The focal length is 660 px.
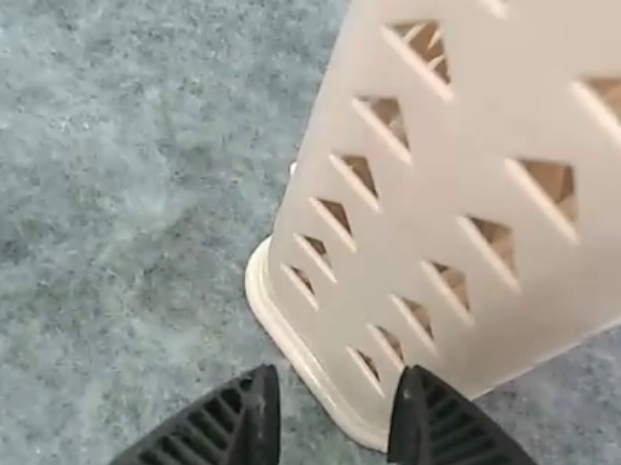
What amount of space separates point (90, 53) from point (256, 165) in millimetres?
60

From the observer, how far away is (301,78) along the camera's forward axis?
216 millimetres

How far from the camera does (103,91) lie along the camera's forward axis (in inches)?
7.62

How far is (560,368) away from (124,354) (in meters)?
0.119

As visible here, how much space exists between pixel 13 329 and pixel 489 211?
114 millimetres

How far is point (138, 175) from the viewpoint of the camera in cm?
18.3

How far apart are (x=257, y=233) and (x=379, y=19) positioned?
0.094 meters

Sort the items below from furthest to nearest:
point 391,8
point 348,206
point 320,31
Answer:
point 320,31 > point 348,206 > point 391,8

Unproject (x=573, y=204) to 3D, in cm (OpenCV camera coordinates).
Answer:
(3.5, -0.4, 8.8)

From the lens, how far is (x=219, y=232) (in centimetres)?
18.1

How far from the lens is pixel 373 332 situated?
0.464 ft

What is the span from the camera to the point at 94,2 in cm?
20.9

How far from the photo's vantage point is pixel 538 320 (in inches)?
4.13

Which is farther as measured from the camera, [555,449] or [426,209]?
[555,449]

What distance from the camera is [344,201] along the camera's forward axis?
0.421 ft

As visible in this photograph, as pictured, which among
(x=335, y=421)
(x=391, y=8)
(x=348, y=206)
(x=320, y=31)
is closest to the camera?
(x=391, y=8)

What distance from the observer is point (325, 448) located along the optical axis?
0.527 ft

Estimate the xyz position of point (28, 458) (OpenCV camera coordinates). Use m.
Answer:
(-0.061, 0.049, 0.143)

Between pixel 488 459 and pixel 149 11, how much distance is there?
173 millimetres

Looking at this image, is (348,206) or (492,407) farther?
(492,407)

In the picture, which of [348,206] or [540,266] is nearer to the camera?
[540,266]

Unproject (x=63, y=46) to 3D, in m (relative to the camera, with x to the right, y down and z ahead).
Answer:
(-0.073, -0.055, 0.198)

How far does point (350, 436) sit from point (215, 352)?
0.129 ft
